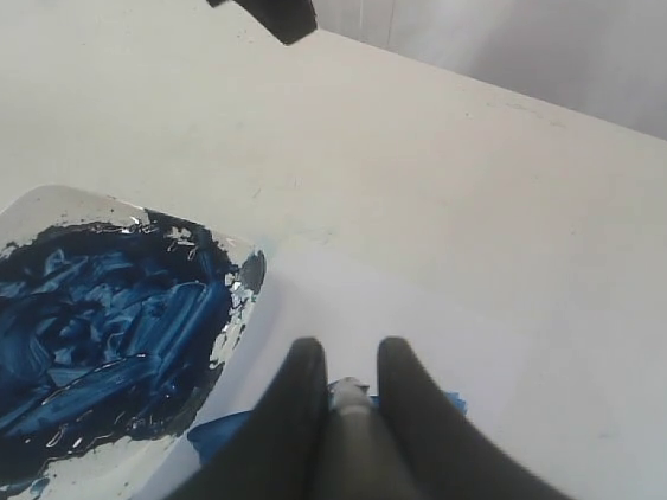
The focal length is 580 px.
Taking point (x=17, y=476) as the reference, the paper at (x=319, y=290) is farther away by 11.8 cm.
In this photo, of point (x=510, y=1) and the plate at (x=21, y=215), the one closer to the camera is the plate at (x=21, y=215).
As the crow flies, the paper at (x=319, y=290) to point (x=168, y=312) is 12.0 cm.
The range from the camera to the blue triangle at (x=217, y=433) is 39.9 cm.
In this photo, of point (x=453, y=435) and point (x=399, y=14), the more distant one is point (x=399, y=14).
